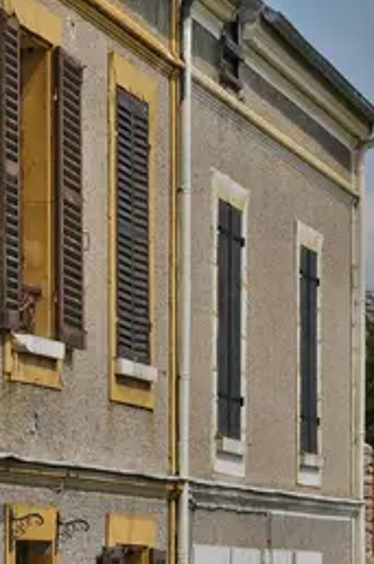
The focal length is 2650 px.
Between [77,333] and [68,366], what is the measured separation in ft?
0.64

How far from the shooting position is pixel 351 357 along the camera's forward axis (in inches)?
936

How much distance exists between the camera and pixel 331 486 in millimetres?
22739

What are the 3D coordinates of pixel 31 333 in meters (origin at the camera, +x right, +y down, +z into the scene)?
(-0.85, 0.28, 14.48)

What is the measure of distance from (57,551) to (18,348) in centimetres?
133

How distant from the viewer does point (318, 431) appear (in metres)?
22.2

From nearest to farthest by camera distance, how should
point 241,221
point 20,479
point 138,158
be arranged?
point 20,479, point 138,158, point 241,221

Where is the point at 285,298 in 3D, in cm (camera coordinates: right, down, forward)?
(79, 13, 2117)

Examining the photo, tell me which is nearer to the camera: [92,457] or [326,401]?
[92,457]

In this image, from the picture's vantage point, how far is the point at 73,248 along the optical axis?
15.1 metres

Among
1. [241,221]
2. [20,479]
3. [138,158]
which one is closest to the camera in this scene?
[20,479]

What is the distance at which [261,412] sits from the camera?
20265 mm

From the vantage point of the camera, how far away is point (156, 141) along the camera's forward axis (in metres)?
17.3

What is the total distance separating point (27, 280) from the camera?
575 inches

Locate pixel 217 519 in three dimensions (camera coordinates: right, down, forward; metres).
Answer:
(0.21, 1.67, 18.64)

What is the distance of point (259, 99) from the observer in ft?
66.5

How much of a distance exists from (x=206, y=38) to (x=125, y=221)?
8.74 ft

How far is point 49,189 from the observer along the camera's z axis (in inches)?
579

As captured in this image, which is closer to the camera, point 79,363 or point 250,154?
point 79,363

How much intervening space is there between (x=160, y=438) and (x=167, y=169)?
70.3 inches

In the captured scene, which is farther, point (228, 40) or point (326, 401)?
point (326, 401)

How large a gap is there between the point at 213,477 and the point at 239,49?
317 cm

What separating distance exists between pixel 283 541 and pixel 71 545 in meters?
6.08
